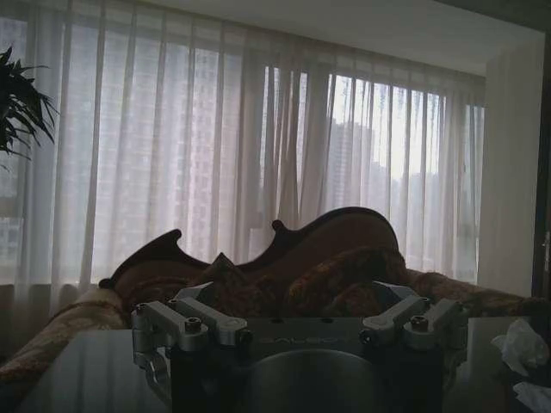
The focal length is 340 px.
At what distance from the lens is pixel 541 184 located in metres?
2.027

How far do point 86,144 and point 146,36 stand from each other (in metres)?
0.824

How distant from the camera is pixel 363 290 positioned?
162.0 cm

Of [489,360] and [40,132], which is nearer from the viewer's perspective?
[489,360]

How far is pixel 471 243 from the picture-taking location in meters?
3.047

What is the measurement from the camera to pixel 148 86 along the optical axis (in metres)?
2.261

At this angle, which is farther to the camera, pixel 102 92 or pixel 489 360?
pixel 102 92

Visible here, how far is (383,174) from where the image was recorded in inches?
110.19

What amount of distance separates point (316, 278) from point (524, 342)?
4.057 ft

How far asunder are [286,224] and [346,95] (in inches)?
45.47

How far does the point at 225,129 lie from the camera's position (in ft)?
7.910

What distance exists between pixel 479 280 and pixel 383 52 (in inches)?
71.82

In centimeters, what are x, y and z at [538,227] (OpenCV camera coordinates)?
(159.5, 10.8, 202.9)

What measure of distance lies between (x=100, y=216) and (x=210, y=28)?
1.496 m

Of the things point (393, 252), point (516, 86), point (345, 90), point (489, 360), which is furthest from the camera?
point (345, 90)

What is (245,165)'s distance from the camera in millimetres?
2453

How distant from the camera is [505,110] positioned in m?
2.290

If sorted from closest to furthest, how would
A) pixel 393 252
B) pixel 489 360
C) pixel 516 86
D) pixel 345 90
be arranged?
pixel 489 360
pixel 393 252
pixel 516 86
pixel 345 90

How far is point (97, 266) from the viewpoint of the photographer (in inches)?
85.80

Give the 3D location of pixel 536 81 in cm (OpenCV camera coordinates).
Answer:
(163.8, -80.6, 209.9)

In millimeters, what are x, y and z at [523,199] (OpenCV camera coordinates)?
(1587, -68, 2139)

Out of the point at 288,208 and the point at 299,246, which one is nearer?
the point at 299,246

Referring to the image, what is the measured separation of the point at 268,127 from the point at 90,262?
1513mm
